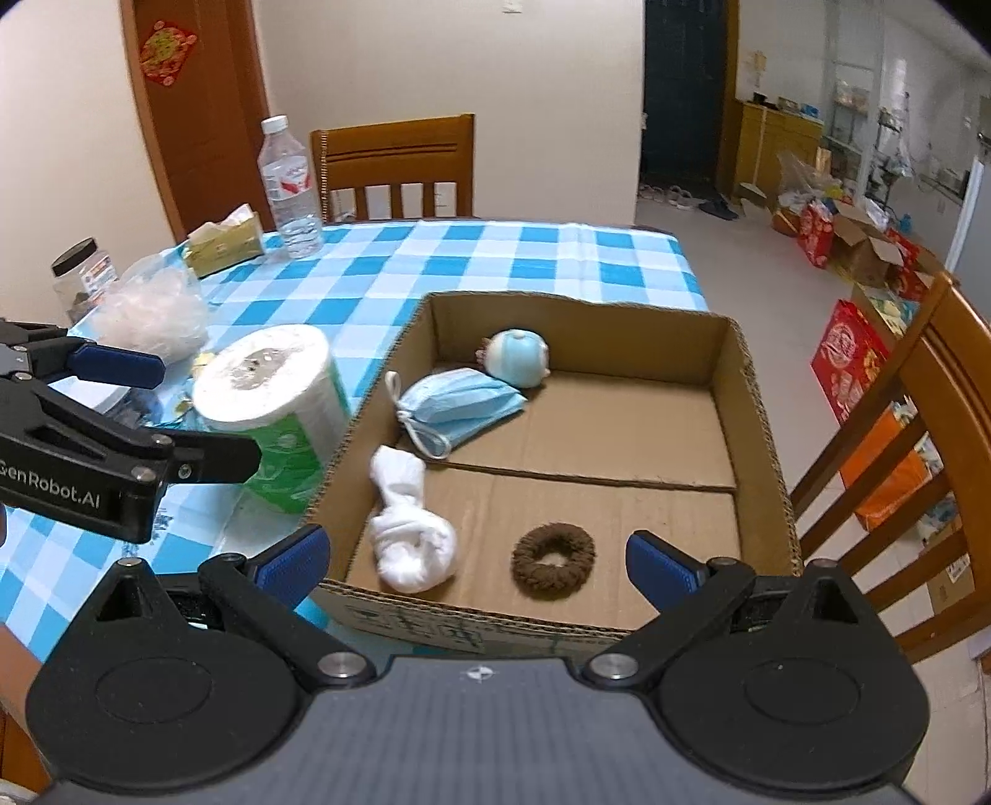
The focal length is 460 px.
Across the image, toward the toilet roll, which way does the brown scrunchie need to go? Left or right?

Left.

Down or up in the picture: which way must the brown scrunchie go to end up at the toilet roll?

Up.

Does the brown scrunchie have a width above 3 inches? (Y/N)

N.

